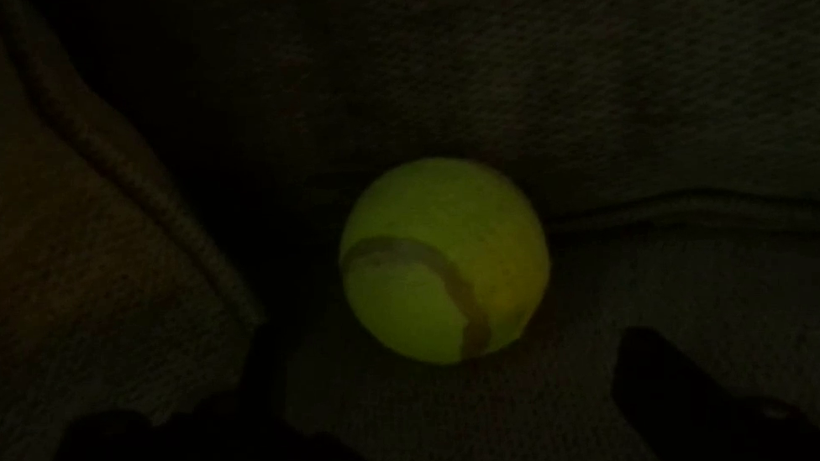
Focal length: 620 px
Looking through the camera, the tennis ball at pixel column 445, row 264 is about 0.163 m away.
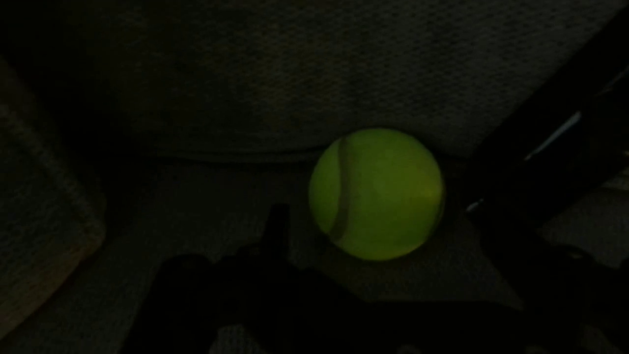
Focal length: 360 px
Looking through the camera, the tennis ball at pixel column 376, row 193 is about 0.145 m away.
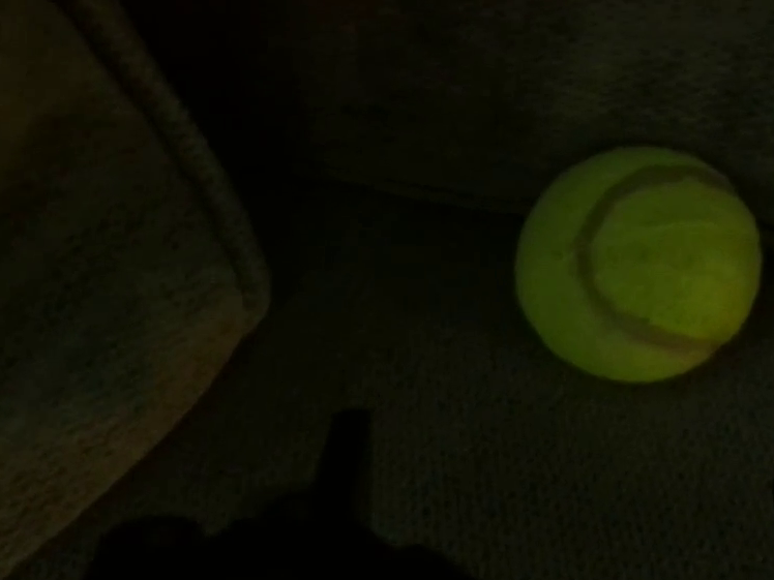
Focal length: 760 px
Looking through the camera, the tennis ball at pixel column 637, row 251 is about 0.181 m away.
